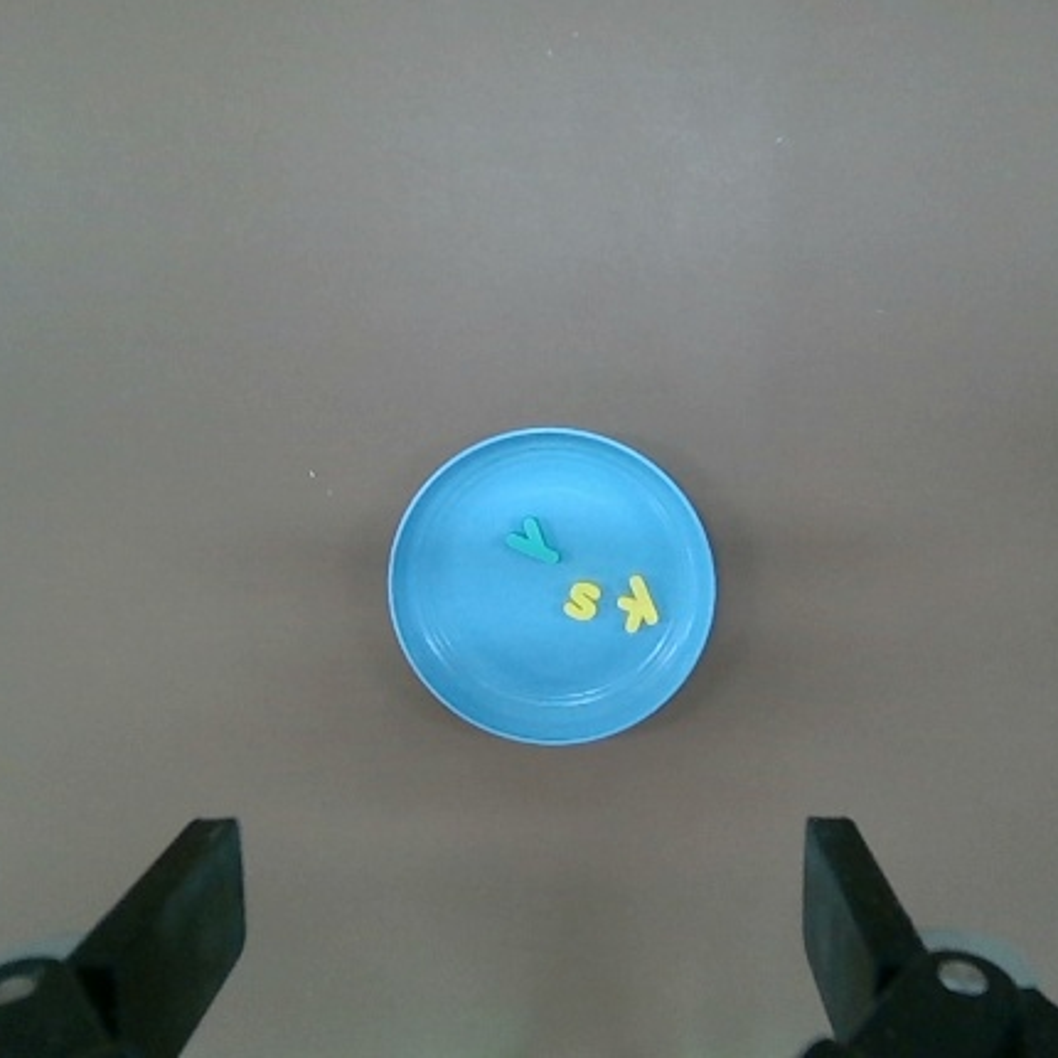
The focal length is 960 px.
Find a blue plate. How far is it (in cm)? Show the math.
Location: (554, 567)
Edges: (389, 586), (714, 586)
Size in pixels = 714 - 389 = 325 px
Physical size ≈ 19.8 cm
Depth = focal length * physical size / size in pixels = 960 * 19.8 / 325 = 58.5 cm
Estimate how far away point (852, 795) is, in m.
0.619
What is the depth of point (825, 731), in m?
0.612
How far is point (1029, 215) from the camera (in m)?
0.556
